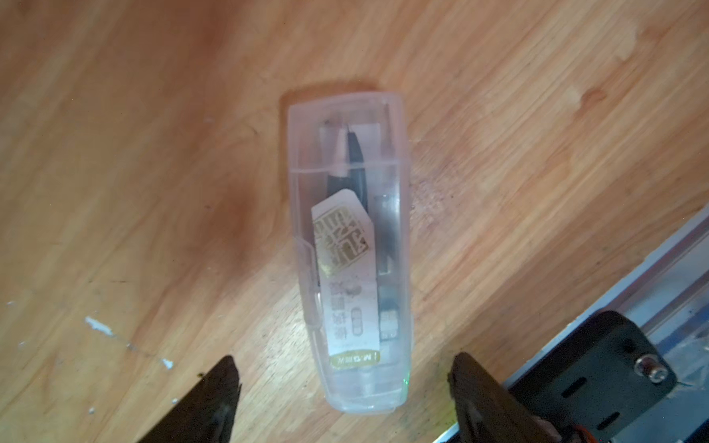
Prompt: In this picture, how far from the camera is the spot at pixel column 474, row 40? Answer in a sentence.
Response: From where the picture was taken, the spot at pixel column 474, row 40 is about 103 millimetres away.

Prompt: am i right that the spot at pixel column 506, row 287 is further from camera than the spot at pixel column 170, row 232
Return a boolean.
Response: True

Prompt: Of the two, the spot at pixel column 580, row 437 and the spot at pixel column 602, row 84, which is closest to the camera? Answer in a sentence.
Response: In the depth comparison of the spot at pixel column 580, row 437 and the spot at pixel column 602, row 84, the closer one is the spot at pixel column 602, row 84.

Prompt: At what distance from the camera does the spot at pixel column 254, row 441 appear? Answer in a sentence.
Response: The spot at pixel column 254, row 441 has a depth from the camera of 149 millimetres.

Prompt: At what distance from the camera does the spot at pixel column 596, row 142 appear? Answer in a sentence.
Response: The distance between the lens and the spot at pixel column 596, row 142 is 122 millimetres.

Prompt: Estimate, in the real 3D scene, the distance from the spot at pixel column 506, row 287 to the spot at pixel column 170, row 232. Answer in a sentence.
Response: In the real scene, the spot at pixel column 506, row 287 and the spot at pixel column 170, row 232 are separated by 159 millimetres, point to point.

